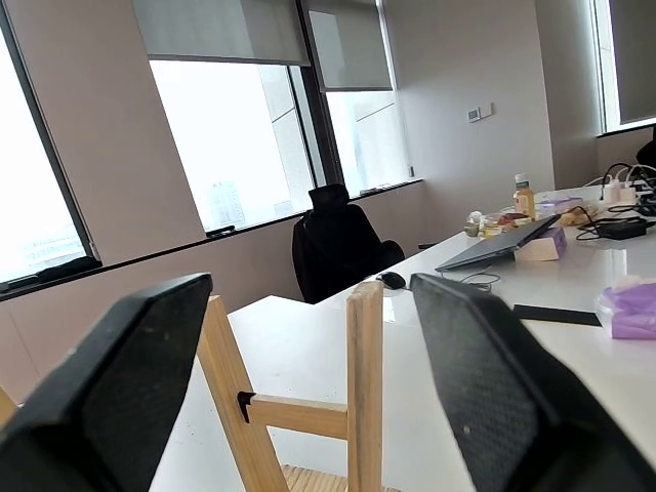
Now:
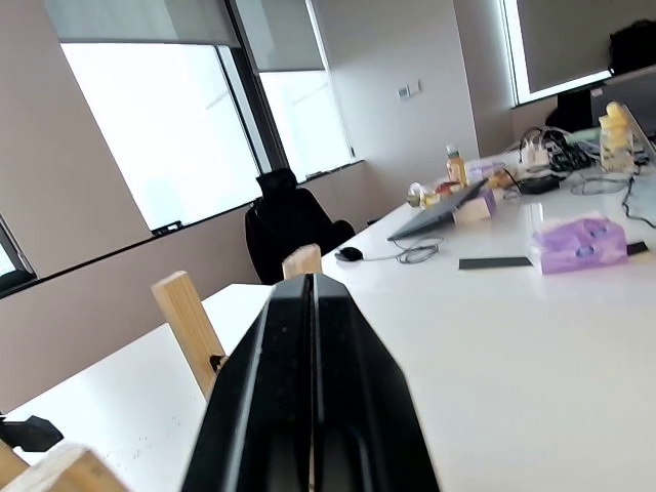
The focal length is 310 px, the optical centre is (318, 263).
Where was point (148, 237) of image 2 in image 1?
[202, 238]
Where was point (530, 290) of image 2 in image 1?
[595, 355]
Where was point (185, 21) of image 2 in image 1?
[261, 41]
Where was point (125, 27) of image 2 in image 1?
[208, 44]
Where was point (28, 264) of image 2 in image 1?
[96, 253]
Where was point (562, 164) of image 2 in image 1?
[651, 207]
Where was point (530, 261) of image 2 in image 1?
[599, 321]
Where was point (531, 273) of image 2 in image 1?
[598, 334]
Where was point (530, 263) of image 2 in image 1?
[598, 323]
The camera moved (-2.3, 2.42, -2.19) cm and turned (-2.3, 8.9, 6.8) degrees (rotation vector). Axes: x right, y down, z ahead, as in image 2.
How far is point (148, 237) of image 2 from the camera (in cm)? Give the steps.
In image 1: (202, 238)
Lens distortion: small
Corrected for the turn = (202, 238) rotated by (2.3, -8.9, -6.8) degrees = (140, 241)
Parallax in x = 140 − 148 = -8 px, too small to triangulate
Depth by eye ≈ 150.7 cm
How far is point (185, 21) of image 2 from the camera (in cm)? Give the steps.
In image 1: (261, 41)
Lens distortion: small
Corrected for the turn = (261, 41) rotated by (2.3, -8.9, -6.8) degrees = (177, 22)
Parallax in x = 177 − 185 = -8 px, too small to triangulate
Depth by eye ≈ 174.6 cm
